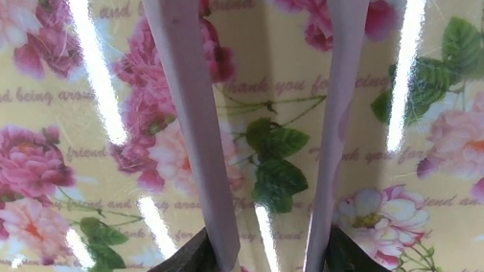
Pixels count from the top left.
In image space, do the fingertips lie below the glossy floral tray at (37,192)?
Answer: yes
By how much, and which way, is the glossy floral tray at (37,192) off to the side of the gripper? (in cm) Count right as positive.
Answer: -9.0
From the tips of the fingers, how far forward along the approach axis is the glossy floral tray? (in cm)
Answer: 1.6
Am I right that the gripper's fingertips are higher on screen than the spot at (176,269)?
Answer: yes
